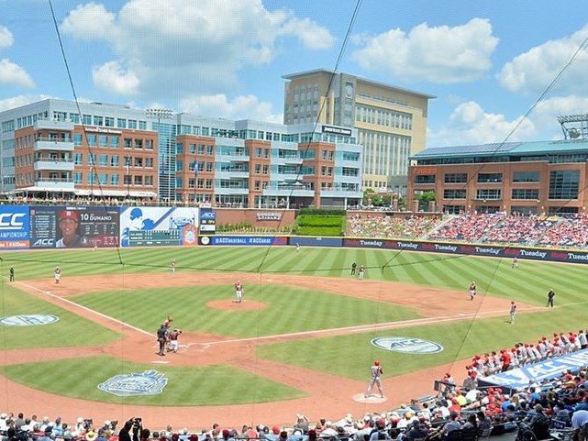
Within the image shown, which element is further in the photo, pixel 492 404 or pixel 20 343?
pixel 20 343

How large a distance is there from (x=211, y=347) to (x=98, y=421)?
33.9 feet

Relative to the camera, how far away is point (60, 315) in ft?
116

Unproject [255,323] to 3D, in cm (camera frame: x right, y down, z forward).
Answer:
(-212, 549, 3533)

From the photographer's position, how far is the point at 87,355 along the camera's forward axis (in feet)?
89.6

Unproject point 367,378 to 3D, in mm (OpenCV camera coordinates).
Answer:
(2739, 6086, 25806)

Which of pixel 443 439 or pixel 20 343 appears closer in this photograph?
pixel 443 439

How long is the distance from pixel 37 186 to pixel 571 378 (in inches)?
2461

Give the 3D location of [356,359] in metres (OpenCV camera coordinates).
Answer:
(2.56, 5.96, 28.59)

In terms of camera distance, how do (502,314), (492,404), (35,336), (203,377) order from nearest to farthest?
(492,404)
(203,377)
(35,336)
(502,314)

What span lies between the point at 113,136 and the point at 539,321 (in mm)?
51325

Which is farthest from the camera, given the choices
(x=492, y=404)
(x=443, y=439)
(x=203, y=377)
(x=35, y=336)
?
(x=35, y=336)

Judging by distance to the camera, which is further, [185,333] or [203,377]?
[185,333]

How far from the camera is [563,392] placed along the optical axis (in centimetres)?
1995

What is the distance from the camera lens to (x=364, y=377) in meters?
25.9

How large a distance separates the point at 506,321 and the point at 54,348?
79.3 feet

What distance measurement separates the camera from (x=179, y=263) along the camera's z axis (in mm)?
62273

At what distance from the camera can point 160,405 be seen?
2135 centimetres

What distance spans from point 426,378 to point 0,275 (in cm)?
3753

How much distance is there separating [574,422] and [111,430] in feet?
37.4

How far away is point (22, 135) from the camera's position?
71948mm

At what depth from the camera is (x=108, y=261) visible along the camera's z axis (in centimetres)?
6304

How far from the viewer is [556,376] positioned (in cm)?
2343
